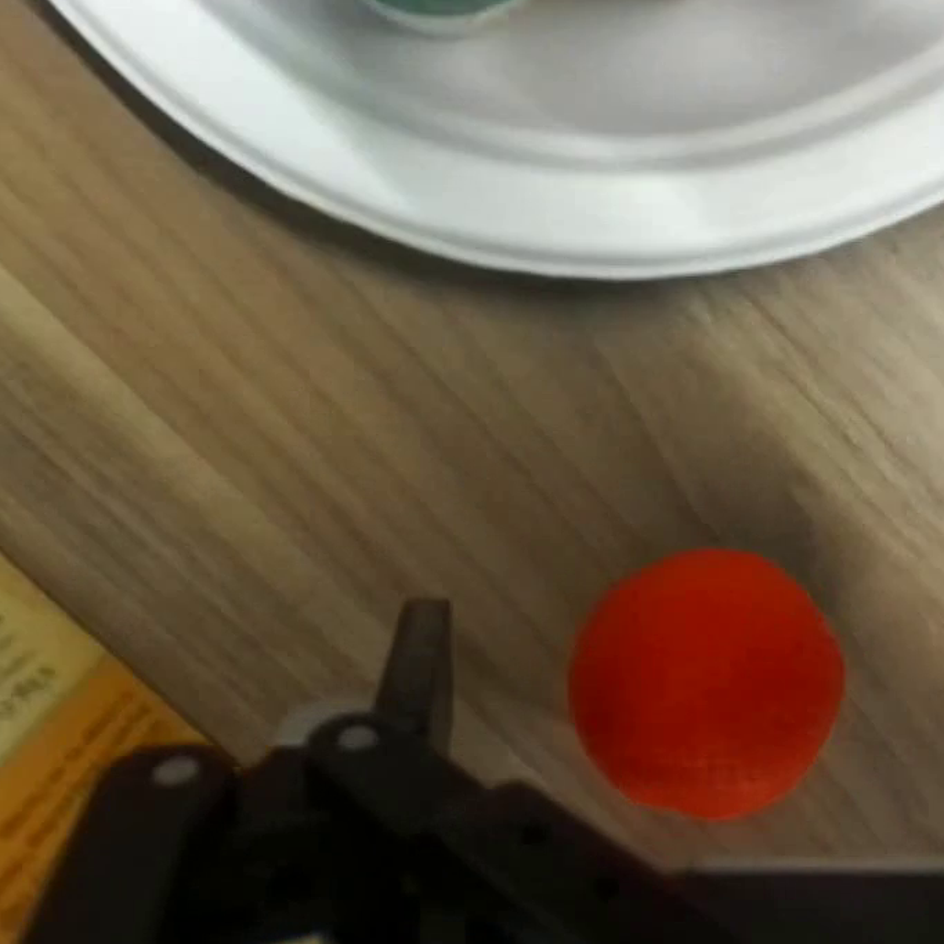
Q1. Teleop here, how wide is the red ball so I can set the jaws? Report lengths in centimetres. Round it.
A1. I'd estimate 4 centimetres.

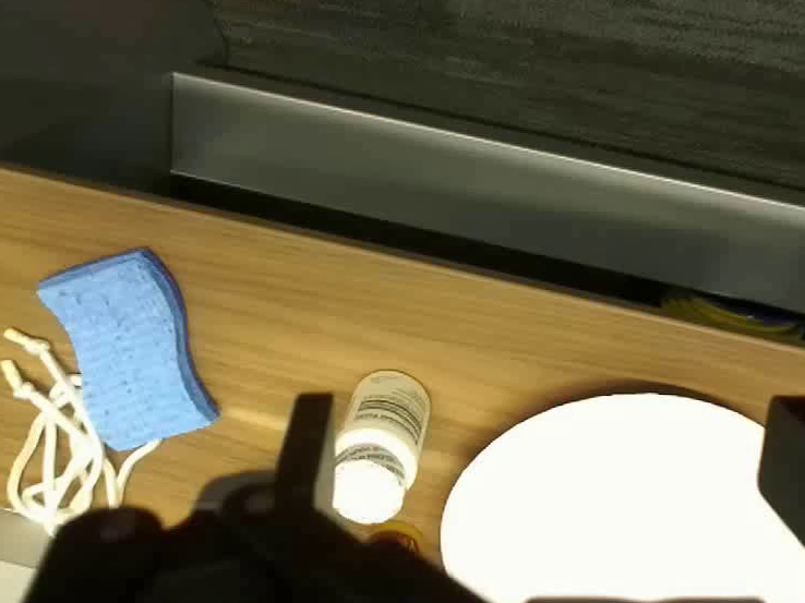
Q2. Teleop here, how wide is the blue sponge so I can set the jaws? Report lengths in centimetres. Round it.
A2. I'd estimate 7 centimetres.

